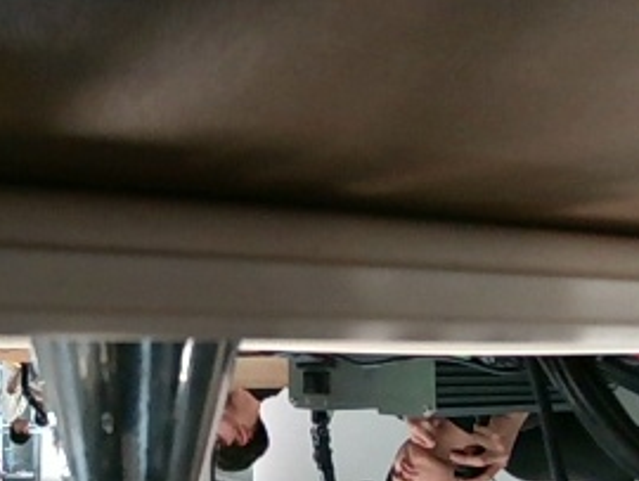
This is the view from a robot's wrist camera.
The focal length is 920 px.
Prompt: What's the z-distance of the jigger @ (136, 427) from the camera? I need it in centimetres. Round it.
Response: That's 10cm.

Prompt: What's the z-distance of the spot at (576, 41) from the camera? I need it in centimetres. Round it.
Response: That's 7cm.

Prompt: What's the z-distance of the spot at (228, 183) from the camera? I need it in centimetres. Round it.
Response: That's 9cm.

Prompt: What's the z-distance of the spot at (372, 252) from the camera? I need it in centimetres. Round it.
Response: That's 10cm.

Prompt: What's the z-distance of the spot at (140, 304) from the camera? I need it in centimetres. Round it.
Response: That's 8cm.

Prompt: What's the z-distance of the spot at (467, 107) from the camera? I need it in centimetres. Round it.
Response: That's 8cm.

